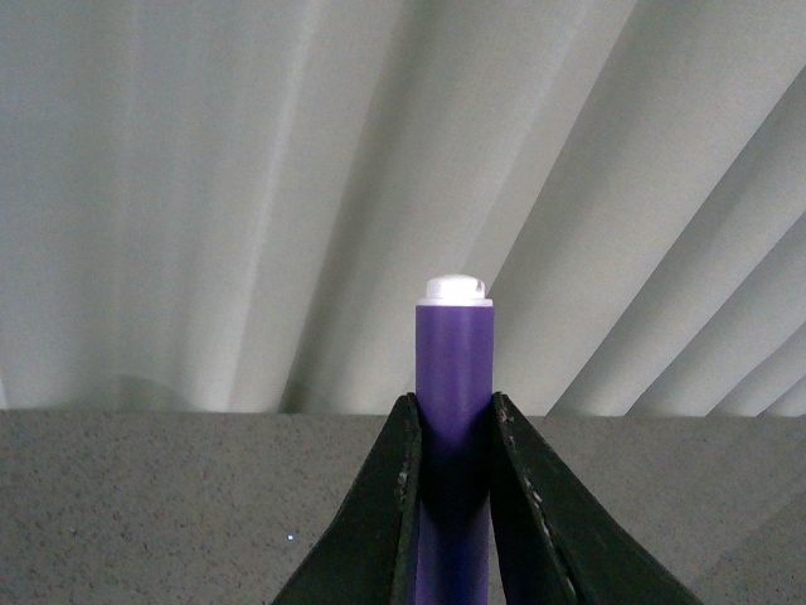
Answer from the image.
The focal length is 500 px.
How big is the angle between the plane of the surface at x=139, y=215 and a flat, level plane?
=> about 87°
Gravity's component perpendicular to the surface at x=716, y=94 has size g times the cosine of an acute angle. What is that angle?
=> about 86°
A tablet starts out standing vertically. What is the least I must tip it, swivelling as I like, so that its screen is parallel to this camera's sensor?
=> about 28°
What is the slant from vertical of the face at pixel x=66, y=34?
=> about 3°
